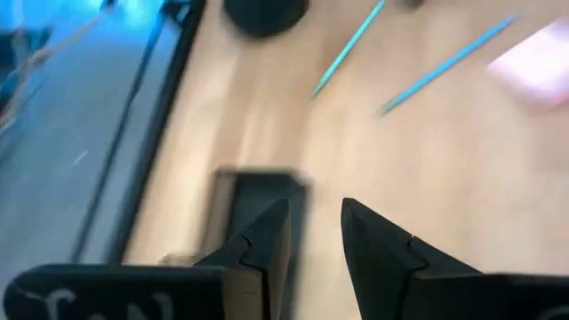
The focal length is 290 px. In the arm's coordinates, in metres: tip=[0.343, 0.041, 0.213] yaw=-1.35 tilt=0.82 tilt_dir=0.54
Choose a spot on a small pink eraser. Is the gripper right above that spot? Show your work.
Small pink eraser: at (532, 67)
Spot straight below the gripper: (365, 262)
Error right in the image: about 0.197 m
Error up in the image: about 0.191 m
Image right, in the arm's axes = (cos(yaw), sin(yaw)) = (cos(-1.35), sin(-1.35)) = (0.219, -0.976)
Image up, in the arm's axes = (-sin(yaw), cos(yaw)) = (0.976, 0.219)
Move = error right * image right + error up * image up = 0.197 * (0.219, -0.976) + 0.191 * (0.976, 0.219) = (0.230, -0.150) m
Target = tip + move = (0.343, 0.041) + (0.230, -0.150) = (0.573, -0.109) m
Distance to move = sqrt(0.230^2 + (-0.150)^2) = 0.275 m
Lined up (within 0.02 m)? 0.275 >= 0.02, so no
